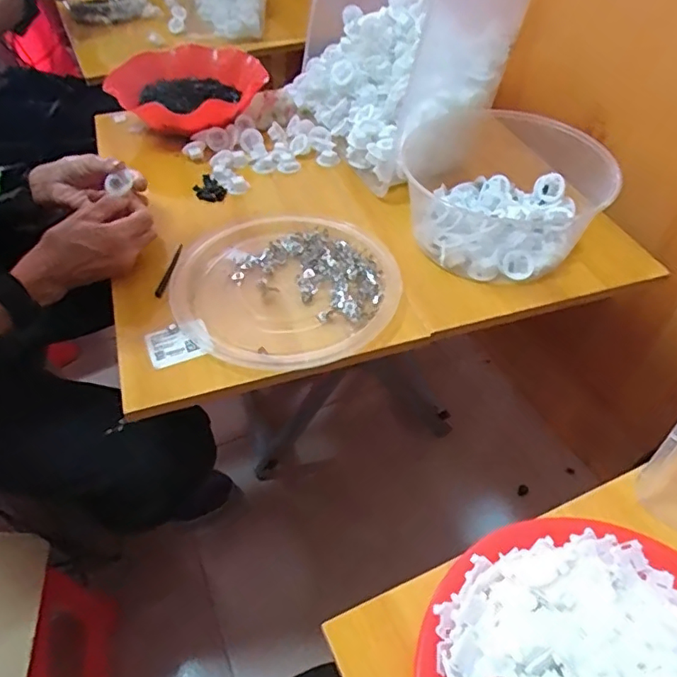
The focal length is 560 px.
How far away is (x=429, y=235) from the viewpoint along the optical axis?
656mm

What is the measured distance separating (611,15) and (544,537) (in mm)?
683

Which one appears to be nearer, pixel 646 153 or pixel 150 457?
pixel 150 457

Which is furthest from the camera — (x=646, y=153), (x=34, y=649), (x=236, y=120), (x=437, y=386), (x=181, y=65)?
(x=437, y=386)

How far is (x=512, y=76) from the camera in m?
0.893

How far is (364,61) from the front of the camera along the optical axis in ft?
2.593

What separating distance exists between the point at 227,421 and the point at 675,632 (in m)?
0.798

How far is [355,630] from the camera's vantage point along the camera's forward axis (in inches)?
14.99

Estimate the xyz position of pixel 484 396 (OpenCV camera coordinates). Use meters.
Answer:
(0.293, 0.118, 1.133)

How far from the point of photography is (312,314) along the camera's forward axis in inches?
22.84

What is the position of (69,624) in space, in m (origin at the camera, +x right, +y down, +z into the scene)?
(-0.308, 0.327, 0.642)

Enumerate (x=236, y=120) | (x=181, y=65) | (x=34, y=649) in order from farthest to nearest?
(x=181, y=65)
(x=236, y=120)
(x=34, y=649)

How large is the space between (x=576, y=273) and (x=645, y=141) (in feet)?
0.774

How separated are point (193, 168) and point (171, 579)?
63.0 cm

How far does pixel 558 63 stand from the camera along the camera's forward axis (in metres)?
0.816

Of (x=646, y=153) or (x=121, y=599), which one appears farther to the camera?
(x=121, y=599)

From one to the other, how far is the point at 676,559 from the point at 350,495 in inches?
26.85

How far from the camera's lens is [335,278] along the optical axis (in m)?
0.605

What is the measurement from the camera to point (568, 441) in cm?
108.0

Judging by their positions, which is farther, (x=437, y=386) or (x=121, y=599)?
(x=437, y=386)

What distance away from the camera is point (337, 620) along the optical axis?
0.382 m

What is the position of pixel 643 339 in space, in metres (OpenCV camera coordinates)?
(0.439, 0.002, 0.809)

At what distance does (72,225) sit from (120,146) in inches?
16.13
